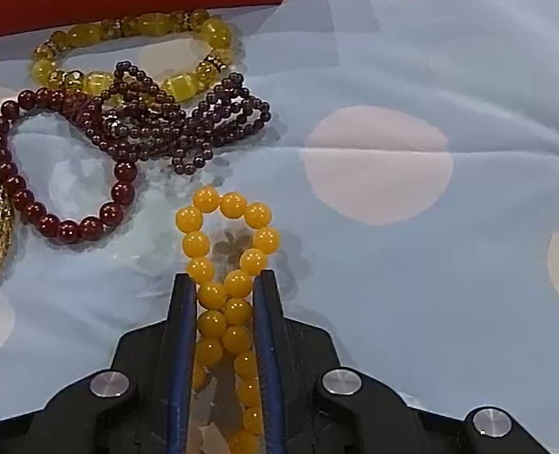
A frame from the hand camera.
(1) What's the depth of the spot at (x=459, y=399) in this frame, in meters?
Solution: Roughly 0.122 meters.
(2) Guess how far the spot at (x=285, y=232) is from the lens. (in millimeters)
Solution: Roughly 146 millimeters.
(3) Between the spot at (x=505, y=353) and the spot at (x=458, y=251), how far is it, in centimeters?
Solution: Roughly 3.4 centimeters.
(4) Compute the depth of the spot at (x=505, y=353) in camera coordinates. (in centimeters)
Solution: Roughly 12.6 centimeters.
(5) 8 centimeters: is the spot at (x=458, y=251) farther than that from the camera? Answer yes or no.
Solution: Yes.
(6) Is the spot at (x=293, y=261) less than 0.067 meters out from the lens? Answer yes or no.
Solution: No.
